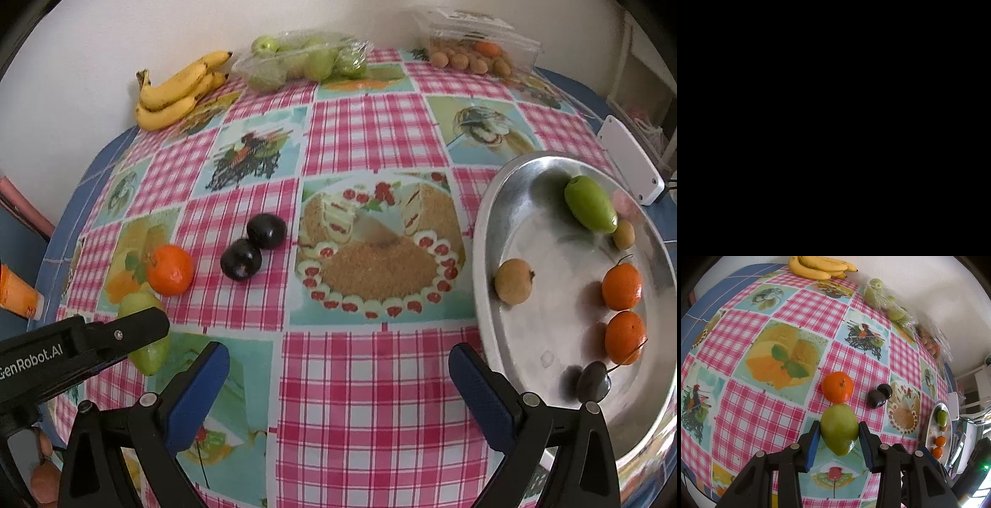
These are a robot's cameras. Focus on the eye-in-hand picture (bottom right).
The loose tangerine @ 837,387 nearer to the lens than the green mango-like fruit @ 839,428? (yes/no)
no
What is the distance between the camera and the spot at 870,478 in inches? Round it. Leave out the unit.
6
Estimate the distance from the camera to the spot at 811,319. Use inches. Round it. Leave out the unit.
7
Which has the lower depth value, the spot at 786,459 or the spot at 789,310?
spot at 786,459
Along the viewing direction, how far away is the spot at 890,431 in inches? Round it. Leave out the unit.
7
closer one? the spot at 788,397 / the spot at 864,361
spot at 788,397
